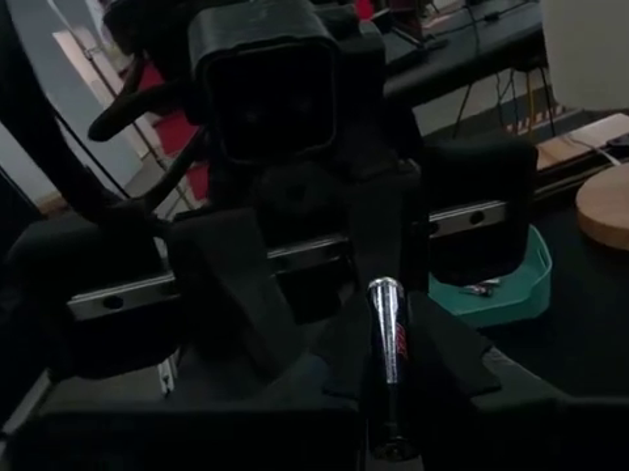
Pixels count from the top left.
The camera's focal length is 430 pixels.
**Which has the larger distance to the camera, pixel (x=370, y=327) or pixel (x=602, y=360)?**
pixel (x=602, y=360)

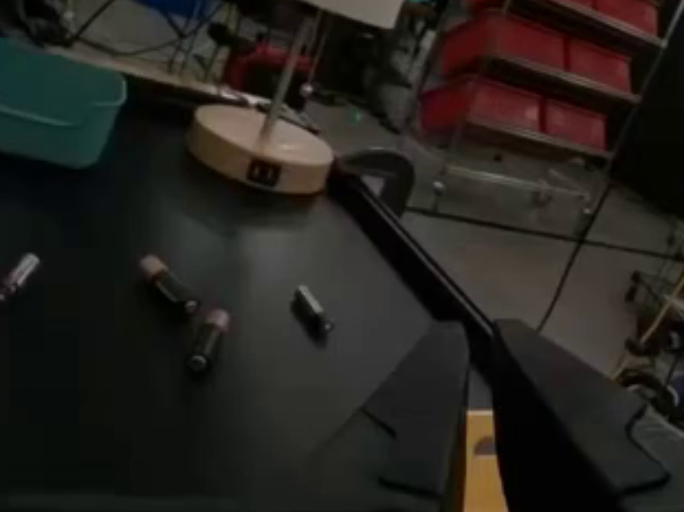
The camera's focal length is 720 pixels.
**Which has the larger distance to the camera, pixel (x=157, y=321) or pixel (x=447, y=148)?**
pixel (x=447, y=148)

